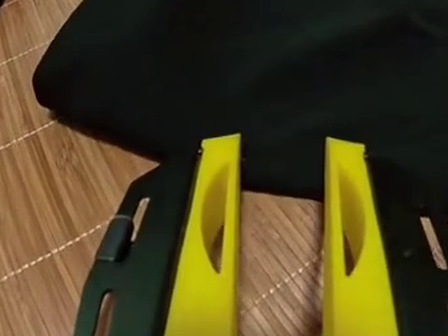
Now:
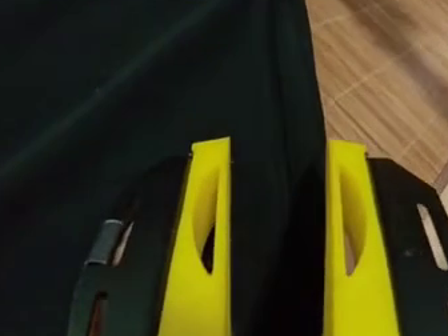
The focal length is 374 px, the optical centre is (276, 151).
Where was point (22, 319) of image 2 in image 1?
[392, 68]
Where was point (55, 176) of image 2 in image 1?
[388, 0]
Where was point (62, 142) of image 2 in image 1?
out of view
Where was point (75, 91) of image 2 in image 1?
out of view
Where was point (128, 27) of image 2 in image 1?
out of view
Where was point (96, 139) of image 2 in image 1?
out of view
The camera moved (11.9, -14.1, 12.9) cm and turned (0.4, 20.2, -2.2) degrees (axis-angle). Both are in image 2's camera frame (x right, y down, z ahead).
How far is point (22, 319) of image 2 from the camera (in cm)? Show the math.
Same point in image 1: (392, 68)
Lens distortion: too large to triangulate
Depth ~ 15.1 cm
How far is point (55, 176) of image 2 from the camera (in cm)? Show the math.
Same point in image 1: (388, 0)
Lens distortion: too large to triangulate
Depth ~ 19.3 cm
